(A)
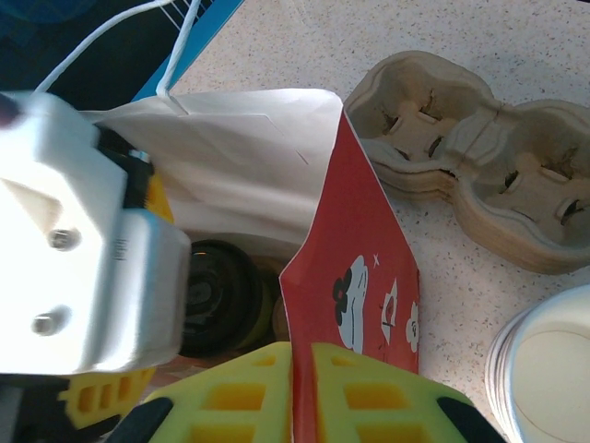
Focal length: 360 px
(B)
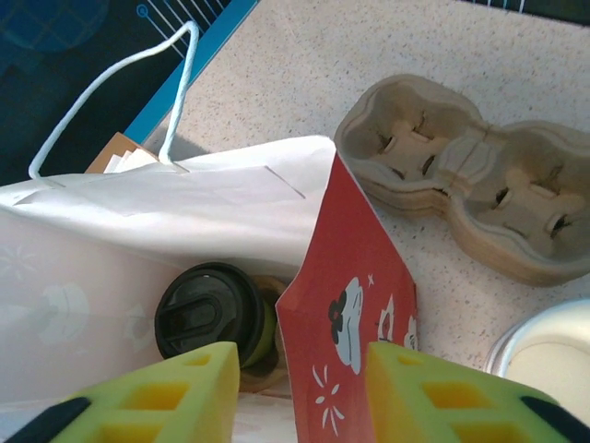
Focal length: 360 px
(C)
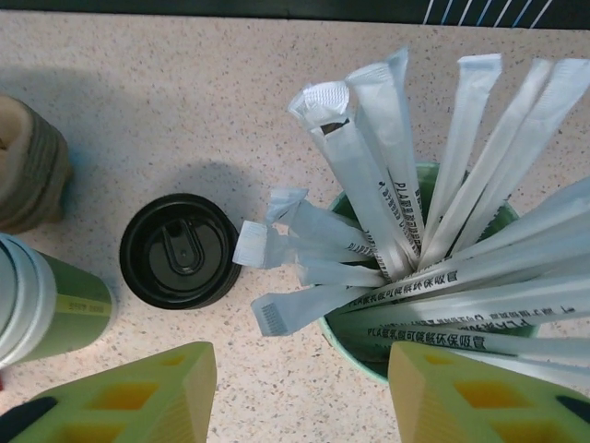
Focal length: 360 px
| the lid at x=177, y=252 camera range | 29.0 centimetres. |
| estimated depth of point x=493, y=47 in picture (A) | 37.8 centimetres. |
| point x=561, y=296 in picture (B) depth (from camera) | 29.5 centimetres. |
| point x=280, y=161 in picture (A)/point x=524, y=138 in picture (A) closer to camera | Point x=280, y=161 in picture (A). |
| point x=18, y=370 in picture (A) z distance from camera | 8.1 centimetres. |
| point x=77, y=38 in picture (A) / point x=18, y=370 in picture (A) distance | 57.2 centimetres. |
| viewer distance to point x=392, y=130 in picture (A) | 32.4 centimetres. |
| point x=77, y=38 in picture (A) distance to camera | 50.4 centimetres. |
